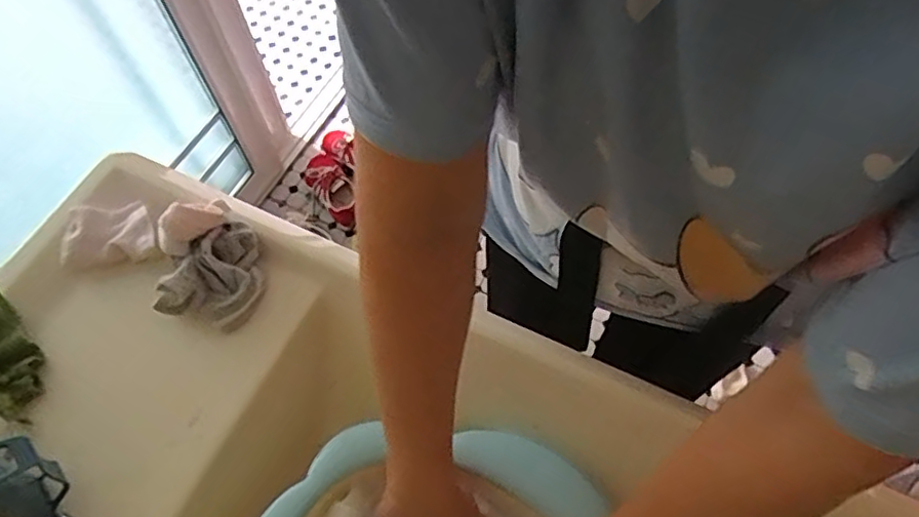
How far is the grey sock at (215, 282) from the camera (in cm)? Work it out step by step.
Edges: (231, 218), (230, 331)
True size ≈ 9.9 cm
Size in the image = √((231 - 230)² + (331 - 218)²) = 113 px
Focal length ≈ 620 px
Depth = focal length × true size / size in the image = 620 × 9.9 / 113 = 54.3 cm
